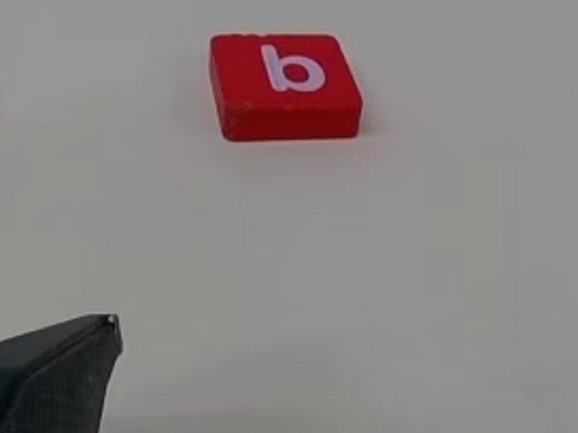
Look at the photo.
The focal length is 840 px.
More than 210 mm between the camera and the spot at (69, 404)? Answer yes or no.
No
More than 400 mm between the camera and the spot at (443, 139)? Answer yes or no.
No
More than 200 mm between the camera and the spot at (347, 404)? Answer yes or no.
No
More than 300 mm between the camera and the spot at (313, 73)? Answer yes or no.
No
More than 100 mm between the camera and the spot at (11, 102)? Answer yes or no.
Yes
